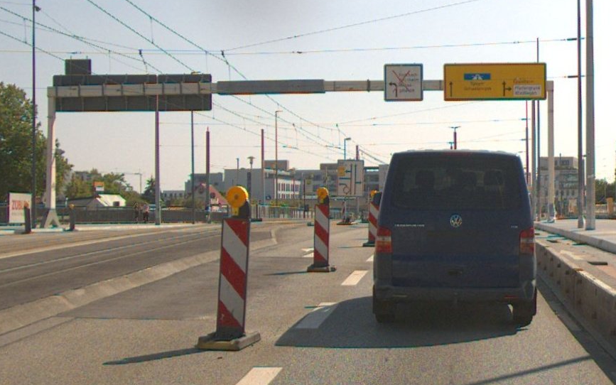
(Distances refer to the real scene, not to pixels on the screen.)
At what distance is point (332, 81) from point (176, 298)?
5023 centimetres

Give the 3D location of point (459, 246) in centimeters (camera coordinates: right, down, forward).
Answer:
(163, 55, 1232)

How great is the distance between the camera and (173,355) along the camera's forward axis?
1081 centimetres

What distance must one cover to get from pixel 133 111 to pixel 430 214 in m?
57.2

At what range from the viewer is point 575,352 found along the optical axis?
10601 mm

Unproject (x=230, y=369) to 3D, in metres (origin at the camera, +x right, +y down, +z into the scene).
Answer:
(-0.64, 1.43, 9.90)

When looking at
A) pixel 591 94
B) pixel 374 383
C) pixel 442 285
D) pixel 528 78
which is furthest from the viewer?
pixel 528 78

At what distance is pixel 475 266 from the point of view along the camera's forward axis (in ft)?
40.0

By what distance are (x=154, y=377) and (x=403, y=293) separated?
3527 mm

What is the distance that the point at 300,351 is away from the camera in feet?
36.4

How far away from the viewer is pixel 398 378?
9.29 metres

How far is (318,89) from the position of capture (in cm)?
6556

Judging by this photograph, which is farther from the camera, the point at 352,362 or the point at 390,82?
the point at 390,82

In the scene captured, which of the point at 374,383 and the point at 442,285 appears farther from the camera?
the point at 442,285

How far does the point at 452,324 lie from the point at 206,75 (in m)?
55.7

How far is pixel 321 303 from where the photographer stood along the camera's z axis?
15429 millimetres

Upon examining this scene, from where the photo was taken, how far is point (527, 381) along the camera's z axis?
9136mm

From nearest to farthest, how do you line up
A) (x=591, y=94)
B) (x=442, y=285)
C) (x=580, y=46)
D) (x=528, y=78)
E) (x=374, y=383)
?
(x=374, y=383) < (x=442, y=285) < (x=591, y=94) < (x=580, y=46) < (x=528, y=78)

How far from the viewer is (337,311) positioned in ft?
47.7

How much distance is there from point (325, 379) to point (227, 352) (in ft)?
6.03

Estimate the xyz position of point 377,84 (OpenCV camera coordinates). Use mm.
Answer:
(3929, -5858, 65194)

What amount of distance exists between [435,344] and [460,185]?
1.84 metres
